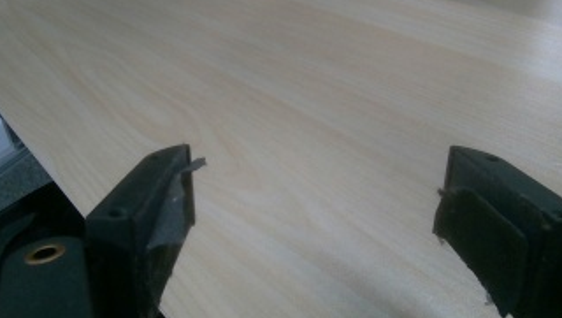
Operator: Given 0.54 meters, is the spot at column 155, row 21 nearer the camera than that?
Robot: yes
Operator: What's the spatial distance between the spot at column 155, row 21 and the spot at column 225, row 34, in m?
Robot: 0.067
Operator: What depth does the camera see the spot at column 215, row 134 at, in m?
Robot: 0.201
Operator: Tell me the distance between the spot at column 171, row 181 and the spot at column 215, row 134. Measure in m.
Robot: 0.117
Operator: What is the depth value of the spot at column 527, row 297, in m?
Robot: 0.071
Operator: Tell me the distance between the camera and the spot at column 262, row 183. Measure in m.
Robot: 0.176
